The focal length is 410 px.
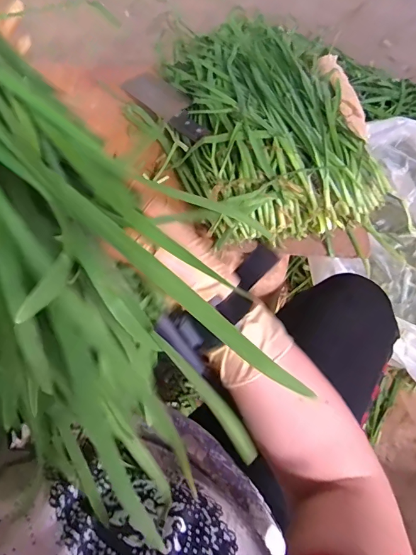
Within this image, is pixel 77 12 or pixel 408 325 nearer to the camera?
pixel 408 325

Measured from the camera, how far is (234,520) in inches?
10.92

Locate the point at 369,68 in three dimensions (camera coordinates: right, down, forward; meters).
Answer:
(0.514, -0.672, 1.267)

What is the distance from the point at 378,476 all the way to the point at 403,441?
2.164ft

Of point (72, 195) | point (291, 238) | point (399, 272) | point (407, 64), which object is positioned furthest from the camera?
point (407, 64)

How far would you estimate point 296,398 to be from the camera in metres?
0.331

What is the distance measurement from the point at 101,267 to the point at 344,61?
52.92 inches

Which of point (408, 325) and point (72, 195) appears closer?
point (72, 195)

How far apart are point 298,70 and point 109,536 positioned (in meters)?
0.635

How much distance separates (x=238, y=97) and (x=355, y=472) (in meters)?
0.501

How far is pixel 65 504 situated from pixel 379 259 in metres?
0.808

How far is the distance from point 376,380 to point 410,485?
517mm

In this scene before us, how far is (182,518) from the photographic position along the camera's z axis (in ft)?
0.813

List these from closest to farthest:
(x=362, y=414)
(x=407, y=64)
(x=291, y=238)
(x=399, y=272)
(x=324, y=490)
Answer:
(x=324, y=490)
(x=362, y=414)
(x=291, y=238)
(x=399, y=272)
(x=407, y=64)

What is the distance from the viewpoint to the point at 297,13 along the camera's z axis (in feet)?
5.100

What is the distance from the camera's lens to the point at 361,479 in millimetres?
325

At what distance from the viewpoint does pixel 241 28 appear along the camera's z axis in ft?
2.336

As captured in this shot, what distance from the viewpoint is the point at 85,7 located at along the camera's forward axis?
5.055 feet

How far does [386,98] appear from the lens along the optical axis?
3.714 feet

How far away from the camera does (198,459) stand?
41.2 cm

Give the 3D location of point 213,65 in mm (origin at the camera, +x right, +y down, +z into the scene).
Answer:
(10, -357, 646)

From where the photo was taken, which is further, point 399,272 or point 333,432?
point 399,272

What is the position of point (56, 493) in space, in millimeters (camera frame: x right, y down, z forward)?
(-91, 127, 251)
